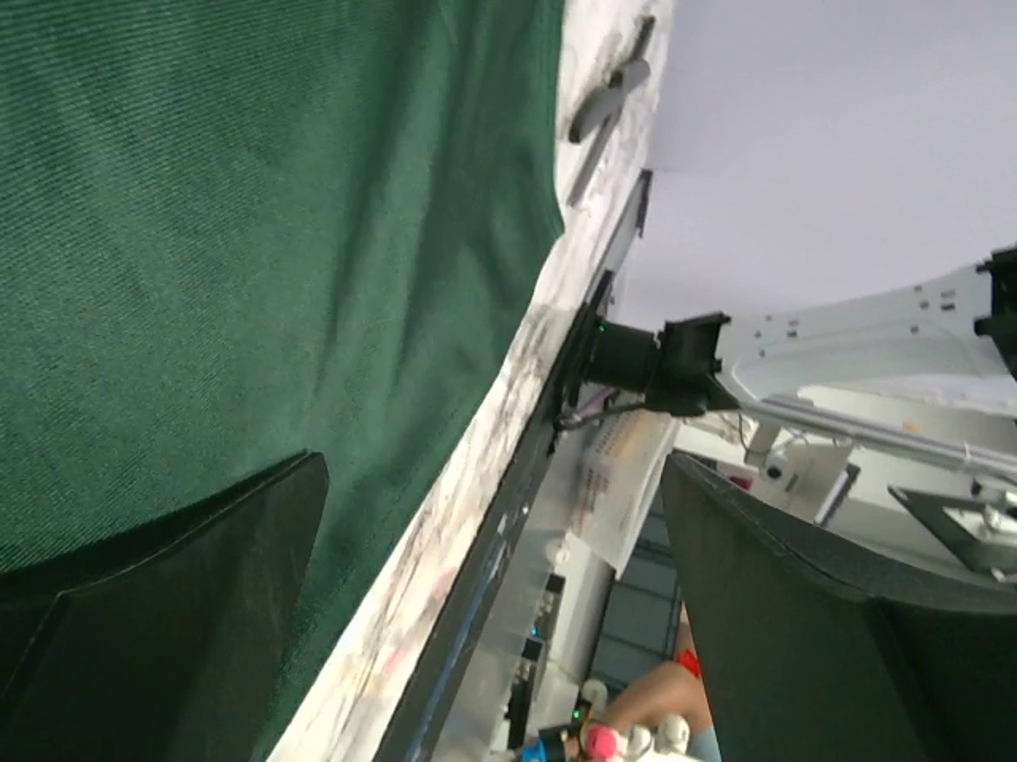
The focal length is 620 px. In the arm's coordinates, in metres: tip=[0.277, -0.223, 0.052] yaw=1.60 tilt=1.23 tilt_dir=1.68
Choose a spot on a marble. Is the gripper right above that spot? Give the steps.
Marble: pixel (340, 721)
Spot straight below the gripper: (335, 423)
Offset right in the image ≈ -0.037 m
Offset up in the image ≈ -0.132 m
Image right, in the arm's axes = (cos(yaw), sin(yaw)) = (cos(1.60), sin(1.60)) = (-0.029, 1.000)
Image up, in the arm's axes = (-sin(yaw), cos(yaw)) = (-1.000, -0.029)
Move = offset right × image right + offset up × image up = -0.037 × (-0.029, 1.000) + (-0.132) × (-1.000, -0.029) = (0.133, -0.033) m
Target = tip + move = (0.277, -0.223) + (0.133, -0.033) = (0.410, -0.256) m
Distance to move = √(0.133² + (-0.033)²) = 0.137 m
Lined up (within 0.02 m)? 0.137 ≥ 0.02, so no
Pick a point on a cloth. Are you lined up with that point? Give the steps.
Cloth: pixel (280, 215)
Spot straight below the gripper: (335, 423)
Offset right in the image ≈ 0.000 m
Offset up in the image ≈ 0.061 m
Image right, in the arm's axes = (cos(yaw), sin(yaw)) = (cos(1.60), sin(1.60)) = (-0.029, 1.000)
Image up, in the arm's axes = (-sin(yaw), cos(yaw)) = (-1.000, -0.029)
Move = offset right × image right + offset up × image up = 0.000 × (-0.029, 1.000) + 0.061 × (-1.000, -0.029) = (-0.061, -0.002) m
Target = tip + move = (0.277, -0.223) + (-0.061, -0.002) = (0.216, -0.225) m
Distance to move = √((-0.061)² + (-0.002)²) = 0.061 m
Lined up (within 0.02 m)? 0.061 ≥ 0.02, so no
